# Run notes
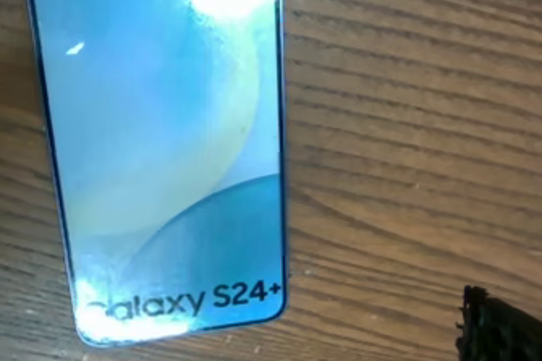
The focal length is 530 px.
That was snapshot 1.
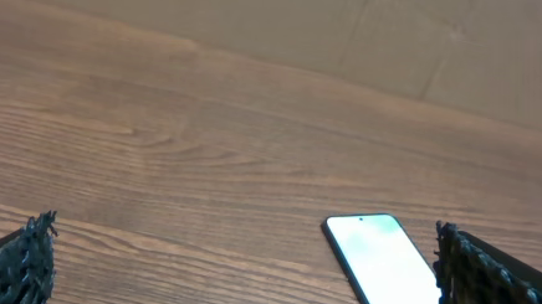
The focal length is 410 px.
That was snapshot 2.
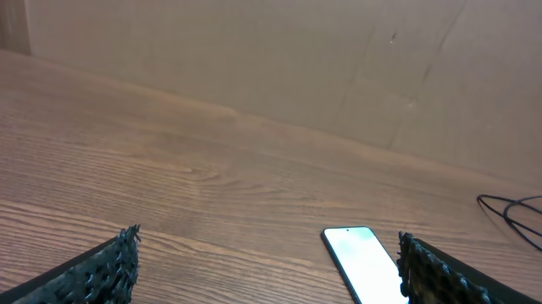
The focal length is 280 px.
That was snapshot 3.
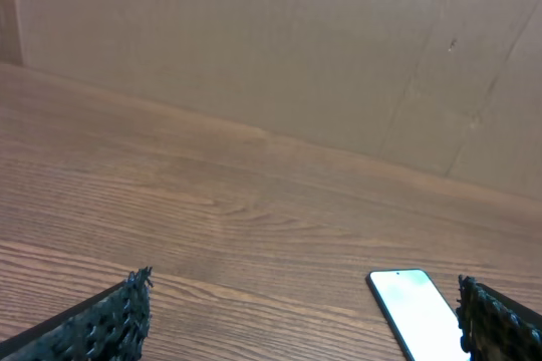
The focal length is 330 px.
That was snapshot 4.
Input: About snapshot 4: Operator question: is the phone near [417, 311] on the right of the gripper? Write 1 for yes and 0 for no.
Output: 1
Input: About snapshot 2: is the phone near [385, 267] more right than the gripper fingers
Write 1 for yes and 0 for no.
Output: 1
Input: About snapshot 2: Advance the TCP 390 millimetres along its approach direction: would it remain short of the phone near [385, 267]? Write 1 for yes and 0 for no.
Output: 0
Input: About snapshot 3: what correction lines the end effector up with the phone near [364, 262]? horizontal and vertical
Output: Move 108 millimetres right and 183 millimetres down.
